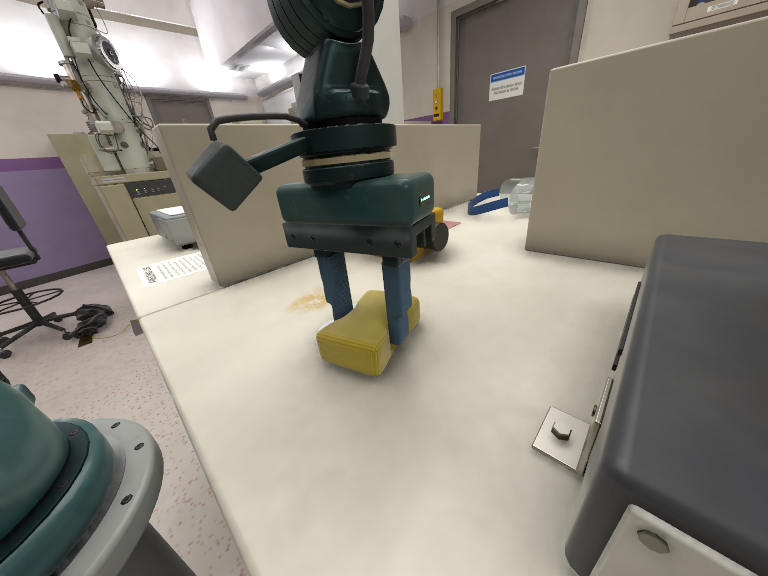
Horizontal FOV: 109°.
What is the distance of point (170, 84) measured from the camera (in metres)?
4.112

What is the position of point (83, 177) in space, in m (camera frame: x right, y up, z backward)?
(-3.631, 1.335, -3.299)

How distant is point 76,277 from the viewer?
11.829ft

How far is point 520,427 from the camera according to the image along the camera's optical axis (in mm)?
165

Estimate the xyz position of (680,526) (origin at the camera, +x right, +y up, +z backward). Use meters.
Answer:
(0.072, -0.058, -0.066)

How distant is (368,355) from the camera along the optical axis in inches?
7.93

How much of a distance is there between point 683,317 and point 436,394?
136 mm

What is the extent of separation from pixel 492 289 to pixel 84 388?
94.54 inches

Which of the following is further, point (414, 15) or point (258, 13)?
point (258, 13)

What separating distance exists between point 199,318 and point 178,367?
0.306 ft

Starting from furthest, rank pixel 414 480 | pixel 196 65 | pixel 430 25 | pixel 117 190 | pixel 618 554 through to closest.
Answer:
pixel 196 65
pixel 430 25
pixel 117 190
pixel 414 480
pixel 618 554

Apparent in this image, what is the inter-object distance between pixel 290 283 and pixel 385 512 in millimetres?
318

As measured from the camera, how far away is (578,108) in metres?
0.325

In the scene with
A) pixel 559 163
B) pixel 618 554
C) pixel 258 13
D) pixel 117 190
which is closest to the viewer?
pixel 618 554

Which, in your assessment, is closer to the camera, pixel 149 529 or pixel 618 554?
pixel 618 554

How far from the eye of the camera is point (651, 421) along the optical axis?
8.3 centimetres

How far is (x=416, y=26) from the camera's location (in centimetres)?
267.8

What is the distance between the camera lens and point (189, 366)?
246 millimetres

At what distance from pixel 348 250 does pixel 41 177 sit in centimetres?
538.8

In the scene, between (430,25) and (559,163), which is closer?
(559,163)

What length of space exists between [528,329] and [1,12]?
5.868 meters

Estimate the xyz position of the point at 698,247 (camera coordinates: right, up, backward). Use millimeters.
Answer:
(227, 29, -197)

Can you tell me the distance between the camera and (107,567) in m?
0.147
